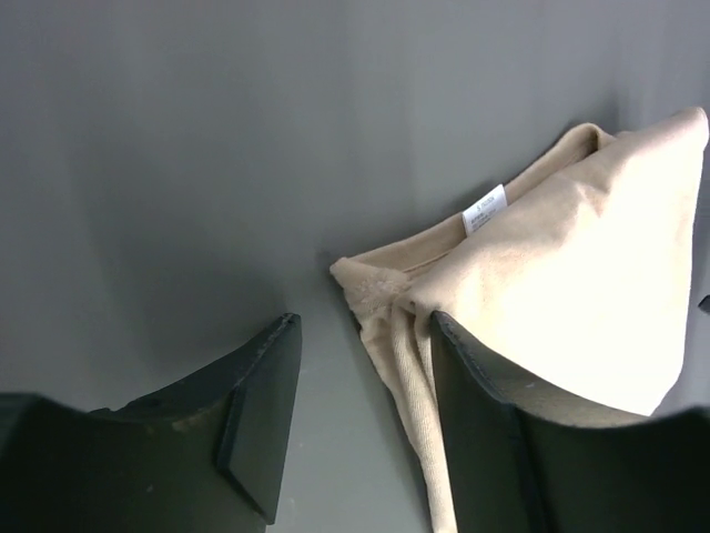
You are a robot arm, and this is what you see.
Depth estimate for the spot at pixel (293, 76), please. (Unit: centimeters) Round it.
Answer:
Roughly 14cm
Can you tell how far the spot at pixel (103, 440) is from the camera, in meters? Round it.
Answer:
Roughly 0.05m
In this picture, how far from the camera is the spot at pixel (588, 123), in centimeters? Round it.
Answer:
Roughly 23cm
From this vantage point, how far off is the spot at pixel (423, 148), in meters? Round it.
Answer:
Roughly 0.17m
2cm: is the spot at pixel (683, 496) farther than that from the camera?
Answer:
Yes
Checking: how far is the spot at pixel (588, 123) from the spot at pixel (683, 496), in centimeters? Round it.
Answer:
Roughly 24cm
